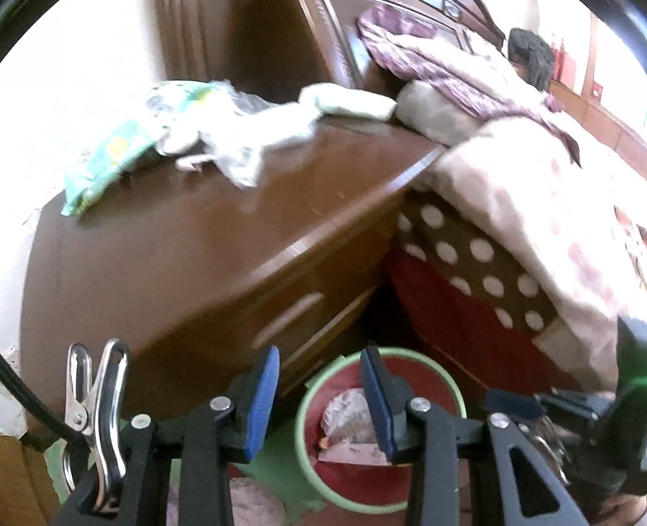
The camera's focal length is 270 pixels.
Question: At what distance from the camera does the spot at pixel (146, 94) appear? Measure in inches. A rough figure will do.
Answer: The depth is 9 inches.

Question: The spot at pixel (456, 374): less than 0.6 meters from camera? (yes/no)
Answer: yes

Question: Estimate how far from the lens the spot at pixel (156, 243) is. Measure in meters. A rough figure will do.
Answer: Looks like 0.16 meters.

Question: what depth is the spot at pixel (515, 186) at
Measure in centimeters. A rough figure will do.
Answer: Estimated at 24 centimeters.

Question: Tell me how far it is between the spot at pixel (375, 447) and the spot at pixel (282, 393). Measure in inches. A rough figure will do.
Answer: Around 7 inches, point to point.

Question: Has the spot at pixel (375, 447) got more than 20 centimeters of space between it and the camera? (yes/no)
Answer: yes

